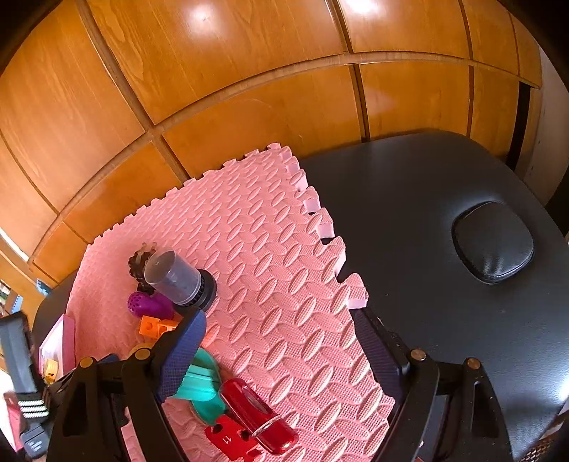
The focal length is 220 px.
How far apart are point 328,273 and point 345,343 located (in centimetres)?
6.7

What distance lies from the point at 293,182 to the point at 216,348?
0.231 metres

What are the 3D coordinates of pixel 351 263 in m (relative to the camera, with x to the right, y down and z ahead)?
(0.069, 0.015, 0.202)

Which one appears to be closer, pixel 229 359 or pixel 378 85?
pixel 229 359

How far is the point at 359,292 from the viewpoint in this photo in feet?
0.587

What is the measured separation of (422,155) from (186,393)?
0.448 m

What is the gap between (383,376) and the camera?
73mm

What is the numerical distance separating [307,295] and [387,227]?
12.1 cm

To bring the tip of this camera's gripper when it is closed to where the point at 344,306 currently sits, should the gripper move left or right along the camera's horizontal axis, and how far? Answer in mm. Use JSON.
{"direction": "right", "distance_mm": 54}

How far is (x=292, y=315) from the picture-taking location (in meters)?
0.185

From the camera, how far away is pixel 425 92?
31.0cm

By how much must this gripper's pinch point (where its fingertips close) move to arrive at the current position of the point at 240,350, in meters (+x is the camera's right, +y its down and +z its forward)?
(-0.036, 0.055, 0.048)

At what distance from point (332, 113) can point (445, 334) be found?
401 mm

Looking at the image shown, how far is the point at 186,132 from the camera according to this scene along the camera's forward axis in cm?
33.4

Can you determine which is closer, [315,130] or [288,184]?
[288,184]

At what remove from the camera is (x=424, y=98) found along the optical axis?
0.321 meters

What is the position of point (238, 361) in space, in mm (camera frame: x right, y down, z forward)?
(-36, 100, 171)

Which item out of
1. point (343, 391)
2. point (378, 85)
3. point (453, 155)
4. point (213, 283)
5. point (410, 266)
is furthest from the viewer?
point (378, 85)

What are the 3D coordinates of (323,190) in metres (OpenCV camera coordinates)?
(0.060, -0.078, 0.288)

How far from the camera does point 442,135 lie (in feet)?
1.031

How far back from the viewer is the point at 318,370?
0.150 meters

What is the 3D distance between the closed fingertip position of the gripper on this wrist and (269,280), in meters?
0.086

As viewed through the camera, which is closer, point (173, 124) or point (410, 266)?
point (410, 266)

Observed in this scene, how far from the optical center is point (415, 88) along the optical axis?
305 millimetres

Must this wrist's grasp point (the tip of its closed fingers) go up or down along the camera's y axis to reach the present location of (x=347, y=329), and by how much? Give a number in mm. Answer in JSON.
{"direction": "down", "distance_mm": 30}

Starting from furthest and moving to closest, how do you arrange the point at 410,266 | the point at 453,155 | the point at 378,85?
the point at 378,85 > the point at 453,155 > the point at 410,266

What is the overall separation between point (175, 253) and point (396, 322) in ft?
0.679
